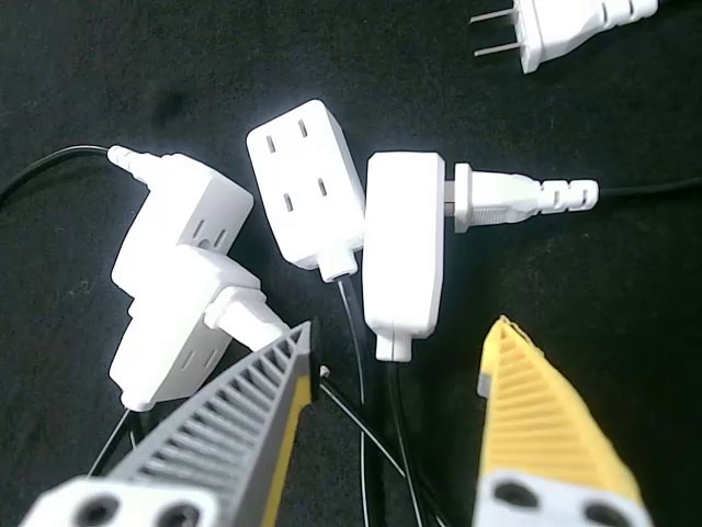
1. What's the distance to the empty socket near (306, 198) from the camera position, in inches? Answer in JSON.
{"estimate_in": 6.2}
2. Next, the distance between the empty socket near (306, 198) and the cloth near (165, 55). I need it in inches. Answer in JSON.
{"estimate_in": 4.6}
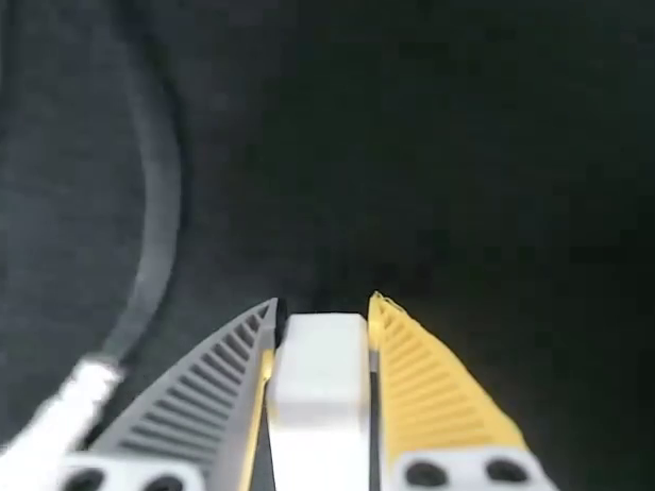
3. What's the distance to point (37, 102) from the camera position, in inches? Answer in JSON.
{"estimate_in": 5.2}
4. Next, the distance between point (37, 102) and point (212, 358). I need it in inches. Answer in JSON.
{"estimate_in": 3.6}
